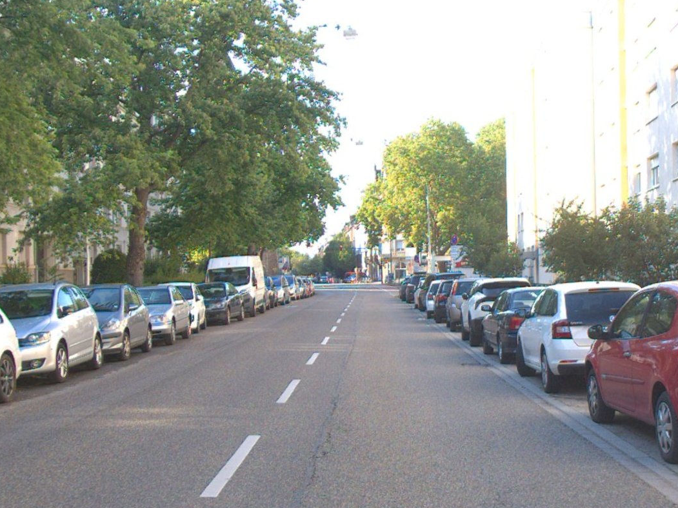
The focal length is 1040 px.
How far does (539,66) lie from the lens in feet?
212

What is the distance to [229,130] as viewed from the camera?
48.2m

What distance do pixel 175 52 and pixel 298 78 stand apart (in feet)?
19.7

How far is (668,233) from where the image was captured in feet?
116

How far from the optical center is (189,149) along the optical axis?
47.6m

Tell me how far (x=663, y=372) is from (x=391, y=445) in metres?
2.70

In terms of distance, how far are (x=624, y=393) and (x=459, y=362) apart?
33.8 ft

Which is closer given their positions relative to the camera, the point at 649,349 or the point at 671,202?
the point at 649,349

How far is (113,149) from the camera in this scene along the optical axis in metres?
41.1

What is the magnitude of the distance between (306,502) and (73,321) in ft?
35.4

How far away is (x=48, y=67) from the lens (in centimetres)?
2152

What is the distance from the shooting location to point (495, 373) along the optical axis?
17.9 m

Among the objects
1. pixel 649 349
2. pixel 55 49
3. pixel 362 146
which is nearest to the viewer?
pixel 649 349

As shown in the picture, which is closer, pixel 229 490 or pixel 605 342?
pixel 229 490

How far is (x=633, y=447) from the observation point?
968 cm

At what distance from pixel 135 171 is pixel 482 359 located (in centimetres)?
1892

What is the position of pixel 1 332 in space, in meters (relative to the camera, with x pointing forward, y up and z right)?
(14.07, -1.00, -4.46)

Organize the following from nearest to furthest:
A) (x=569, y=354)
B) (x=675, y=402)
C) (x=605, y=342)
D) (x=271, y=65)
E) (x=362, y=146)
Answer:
(x=675, y=402), (x=605, y=342), (x=569, y=354), (x=271, y=65), (x=362, y=146)

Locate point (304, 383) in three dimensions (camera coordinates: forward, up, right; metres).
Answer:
(16.26, -1.93, -0.53)

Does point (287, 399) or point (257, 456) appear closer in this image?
point (257, 456)

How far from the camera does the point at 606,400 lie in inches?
438

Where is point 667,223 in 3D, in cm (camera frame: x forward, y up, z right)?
(3669, 105, 1174)

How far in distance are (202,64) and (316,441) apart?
122ft
